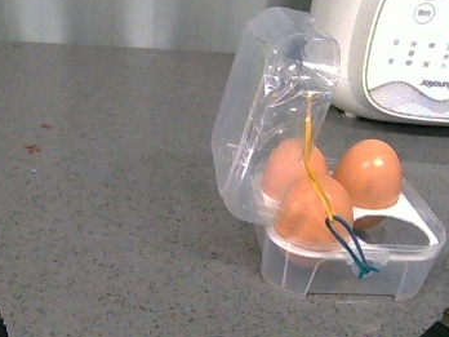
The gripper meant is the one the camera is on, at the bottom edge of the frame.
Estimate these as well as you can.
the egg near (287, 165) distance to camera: 26.9 cm.
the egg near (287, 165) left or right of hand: Right.
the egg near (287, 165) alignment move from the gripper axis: Right 5.3 cm, then down 4.1 cm.
